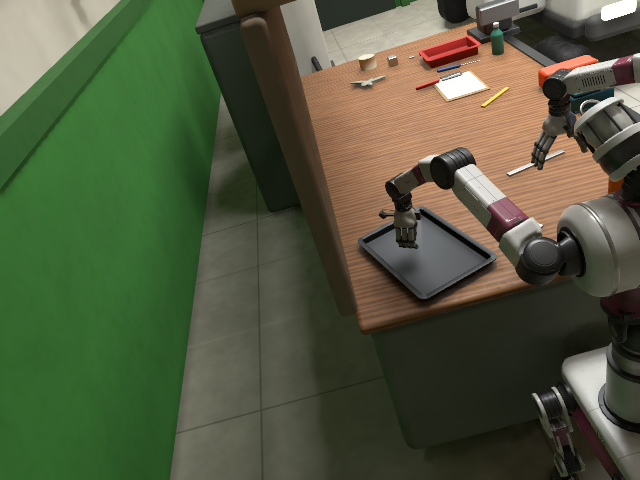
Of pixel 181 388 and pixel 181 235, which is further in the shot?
pixel 181 235

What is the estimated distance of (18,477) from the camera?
157.8cm

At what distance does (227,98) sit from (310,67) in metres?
1.97

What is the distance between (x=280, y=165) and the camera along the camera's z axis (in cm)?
392.4

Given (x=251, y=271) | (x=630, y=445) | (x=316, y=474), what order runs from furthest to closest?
(x=251, y=271) → (x=316, y=474) → (x=630, y=445)

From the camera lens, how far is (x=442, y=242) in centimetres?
195.4

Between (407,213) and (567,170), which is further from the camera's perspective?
(567,170)

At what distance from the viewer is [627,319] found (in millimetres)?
1335

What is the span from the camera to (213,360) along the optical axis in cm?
305.1

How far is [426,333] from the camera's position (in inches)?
70.55

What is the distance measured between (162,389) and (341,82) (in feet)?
7.21

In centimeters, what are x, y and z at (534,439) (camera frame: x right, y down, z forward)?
(86.8, 80.8, 217.9)

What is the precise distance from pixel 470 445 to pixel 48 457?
1.59 m

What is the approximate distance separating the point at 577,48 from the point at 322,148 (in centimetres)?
234.8

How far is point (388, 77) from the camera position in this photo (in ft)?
11.16

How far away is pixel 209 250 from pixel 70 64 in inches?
65.72

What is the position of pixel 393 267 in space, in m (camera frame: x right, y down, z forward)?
(0.262, 0.098, 1.918)

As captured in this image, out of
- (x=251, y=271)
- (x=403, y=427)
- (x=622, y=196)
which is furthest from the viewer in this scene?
(x=251, y=271)

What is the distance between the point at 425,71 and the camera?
3314 mm

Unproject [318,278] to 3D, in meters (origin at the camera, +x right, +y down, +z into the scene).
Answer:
(-0.009, 0.242, 3.380)

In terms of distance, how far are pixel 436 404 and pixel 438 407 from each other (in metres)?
0.02

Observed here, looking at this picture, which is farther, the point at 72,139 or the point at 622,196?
the point at 72,139

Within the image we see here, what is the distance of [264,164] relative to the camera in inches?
153.76
